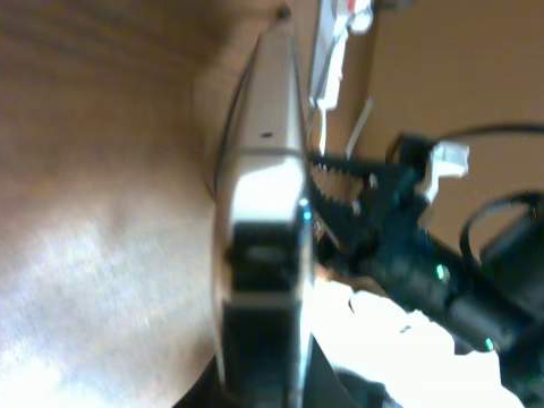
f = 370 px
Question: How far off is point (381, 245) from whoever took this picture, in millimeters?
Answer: Point (381, 245) sits about 248 mm away.

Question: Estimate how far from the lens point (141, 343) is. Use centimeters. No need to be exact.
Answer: Maybe 27 cm.

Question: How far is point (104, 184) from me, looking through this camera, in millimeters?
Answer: Around 214 mm.

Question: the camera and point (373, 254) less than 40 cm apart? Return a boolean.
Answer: True

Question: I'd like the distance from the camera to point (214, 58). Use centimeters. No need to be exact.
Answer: Roughly 29 cm.

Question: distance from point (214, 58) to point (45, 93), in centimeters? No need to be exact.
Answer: That's roughly 14 cm.

